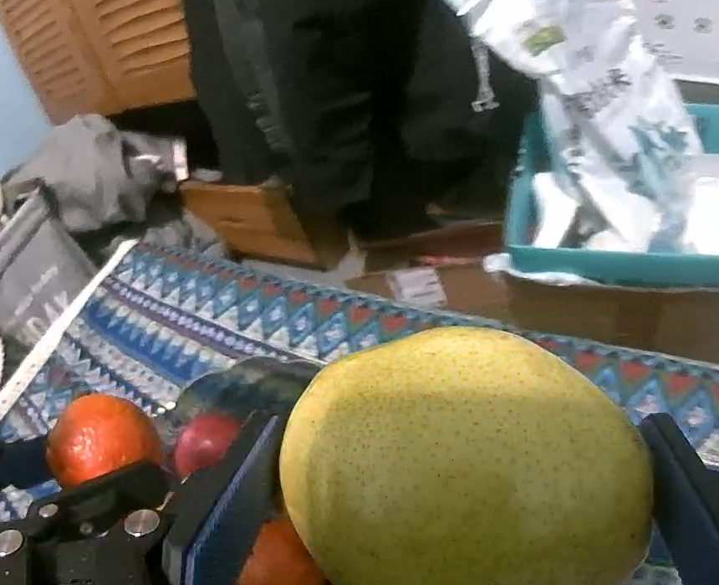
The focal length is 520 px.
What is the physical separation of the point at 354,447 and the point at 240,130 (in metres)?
0.696

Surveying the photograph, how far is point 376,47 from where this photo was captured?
557mm

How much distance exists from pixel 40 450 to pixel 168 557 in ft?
0.488

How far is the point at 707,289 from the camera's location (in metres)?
0.426

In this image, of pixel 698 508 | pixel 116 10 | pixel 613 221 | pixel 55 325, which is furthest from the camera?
pixel 116 10

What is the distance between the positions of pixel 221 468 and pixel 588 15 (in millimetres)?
563

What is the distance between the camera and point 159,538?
7.6 centimetres

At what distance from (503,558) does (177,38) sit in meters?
0.883

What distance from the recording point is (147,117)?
3.528 ft

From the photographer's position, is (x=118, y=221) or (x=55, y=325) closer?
(x=55, y=325)

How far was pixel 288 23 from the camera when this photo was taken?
50.4 cm

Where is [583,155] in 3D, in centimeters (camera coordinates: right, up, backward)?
(23.4, 14.8, -49.8)

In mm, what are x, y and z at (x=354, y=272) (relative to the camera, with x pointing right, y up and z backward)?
(-10, 40, -1037)

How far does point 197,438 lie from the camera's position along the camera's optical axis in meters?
0.378

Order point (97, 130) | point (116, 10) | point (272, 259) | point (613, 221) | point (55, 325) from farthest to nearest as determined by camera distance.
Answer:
point (272, 259)
point (97, 130)
point (116, 10)
point (55, 325)
point (613, 221)

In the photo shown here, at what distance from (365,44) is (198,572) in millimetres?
572

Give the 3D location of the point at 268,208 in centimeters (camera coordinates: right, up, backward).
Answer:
(-17.8, 15.9, -98.0)

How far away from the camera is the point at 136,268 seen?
637 millimetres

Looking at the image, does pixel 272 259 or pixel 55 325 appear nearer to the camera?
pixel 55 325

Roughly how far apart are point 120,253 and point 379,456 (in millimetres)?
678

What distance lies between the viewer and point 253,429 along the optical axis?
10.7 cm

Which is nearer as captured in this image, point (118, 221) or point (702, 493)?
point (702, 493)

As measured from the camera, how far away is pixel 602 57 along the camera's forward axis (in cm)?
48.5
